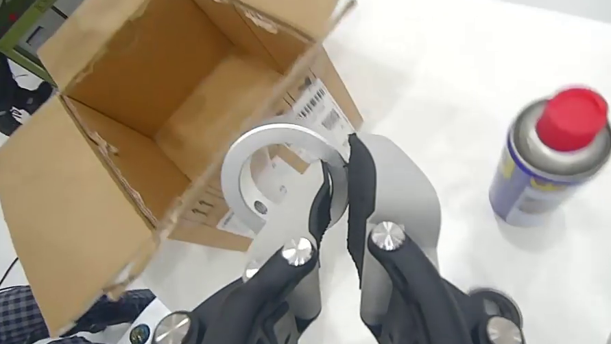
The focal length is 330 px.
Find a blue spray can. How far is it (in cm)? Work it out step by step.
Pixel: (553, 163)
Endpoints: (517, 115), (575, 189)
Apparent size = √((575 − 517)² + (189 − 115)²) = 94 px
True size ≈ 6.3 cm
Distance from the camera = focal length × true size / apparent size = 330 × 6.3 / 94 = 22.1 cm
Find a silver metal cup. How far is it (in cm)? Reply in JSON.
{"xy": [238, 161], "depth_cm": 12.4}
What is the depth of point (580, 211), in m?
0.328
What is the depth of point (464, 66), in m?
0.439
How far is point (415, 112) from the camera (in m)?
0.434
